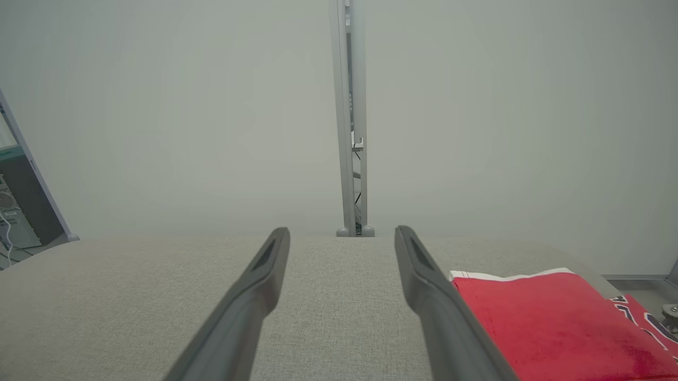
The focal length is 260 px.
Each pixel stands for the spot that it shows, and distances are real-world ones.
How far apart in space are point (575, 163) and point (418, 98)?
0.441m

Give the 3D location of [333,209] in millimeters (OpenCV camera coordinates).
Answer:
(-16, -2, 782)

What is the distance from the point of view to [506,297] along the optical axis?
23.8 centimetres

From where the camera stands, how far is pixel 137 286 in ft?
1.240

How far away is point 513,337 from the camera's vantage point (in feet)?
0.648

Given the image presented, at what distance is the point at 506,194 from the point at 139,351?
2.706 ft

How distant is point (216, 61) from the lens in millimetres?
648

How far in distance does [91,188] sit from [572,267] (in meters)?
1.232

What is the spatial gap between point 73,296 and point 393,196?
688 millimetres

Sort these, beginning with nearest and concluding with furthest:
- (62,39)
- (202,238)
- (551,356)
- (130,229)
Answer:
1. (551,356)
2. (202,238)
3. (62,39)
4. (130,229)

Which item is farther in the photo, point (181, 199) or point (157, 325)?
point (181, 199)

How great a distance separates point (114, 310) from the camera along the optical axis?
0.331 metres

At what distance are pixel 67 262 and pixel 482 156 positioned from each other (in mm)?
940

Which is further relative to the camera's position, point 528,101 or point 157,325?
point 528,101

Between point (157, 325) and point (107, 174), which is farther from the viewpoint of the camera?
point (107, 174)

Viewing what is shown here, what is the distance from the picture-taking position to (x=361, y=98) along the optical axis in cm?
65.9

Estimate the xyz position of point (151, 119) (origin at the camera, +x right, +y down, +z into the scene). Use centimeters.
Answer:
(-52.3, -25.5, 71.5)

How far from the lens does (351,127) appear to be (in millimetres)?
697

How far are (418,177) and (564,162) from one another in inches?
14.57

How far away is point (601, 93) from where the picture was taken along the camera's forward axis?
1.903ft

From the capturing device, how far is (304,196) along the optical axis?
30.34 inches

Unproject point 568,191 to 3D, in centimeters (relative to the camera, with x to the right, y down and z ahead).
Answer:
(61.6, -5.0, 68.0)

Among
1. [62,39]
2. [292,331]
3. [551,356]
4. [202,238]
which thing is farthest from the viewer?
[62,39]
